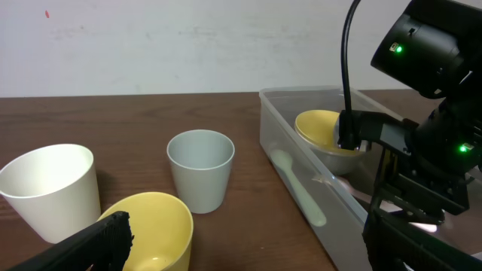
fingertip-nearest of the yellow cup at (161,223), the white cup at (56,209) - The yellow cup.
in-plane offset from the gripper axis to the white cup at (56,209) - Left: 17.2 cm, down: 8.7 cm.
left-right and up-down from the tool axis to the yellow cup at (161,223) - Left: 7.7 cm, down: 10.5 cm.
